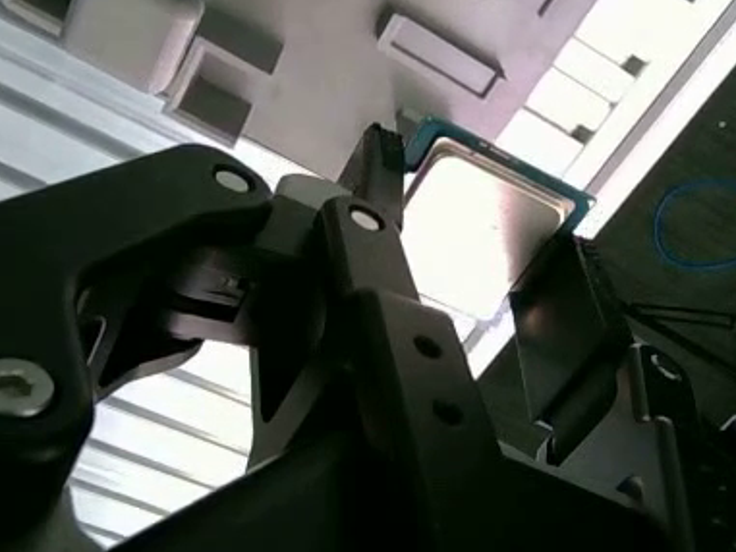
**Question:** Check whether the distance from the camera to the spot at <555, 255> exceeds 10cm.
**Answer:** yes

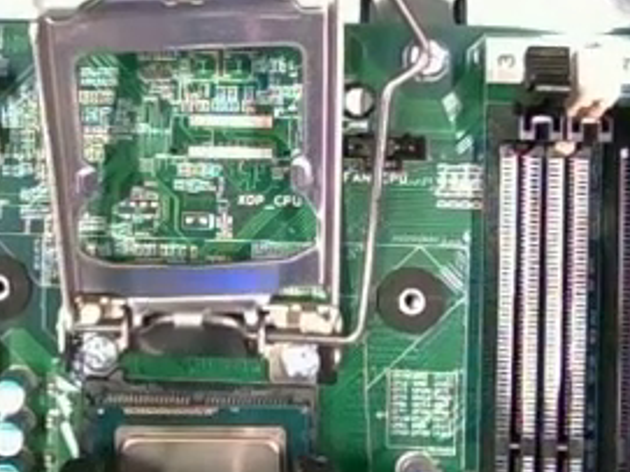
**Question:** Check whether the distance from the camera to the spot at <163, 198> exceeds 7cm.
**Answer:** yes

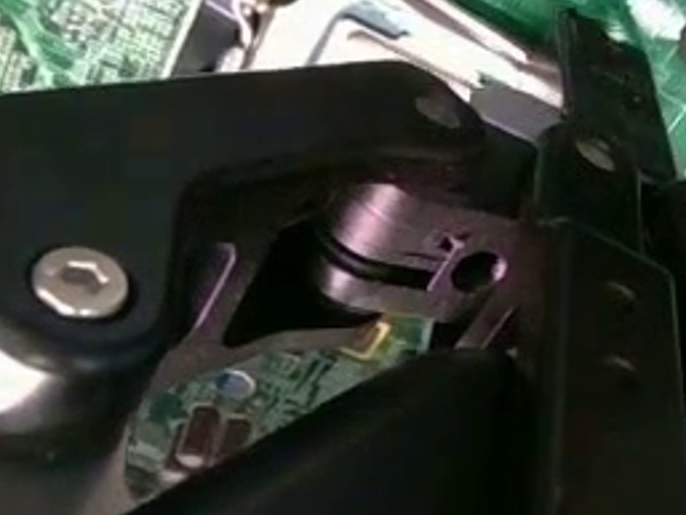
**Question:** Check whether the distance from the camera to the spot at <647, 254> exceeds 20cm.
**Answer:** no

